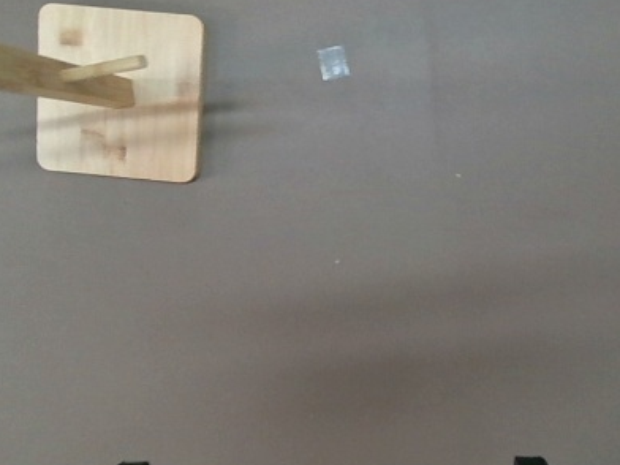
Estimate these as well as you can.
Prompt: What's the distance from my viewpoint to the rack seen at (120, 94)? Tell me briefly.
Response: 591 mm.

Prompt: What depth would a depth sensor at the camera report for pixel (189, 372)? Tell me briefly.
Response: It's 651 mm away.

Prompt: So how far away from us is pixel (193, 340) in this picture? Tell me briefly.
Response: The depth is 646 mm.

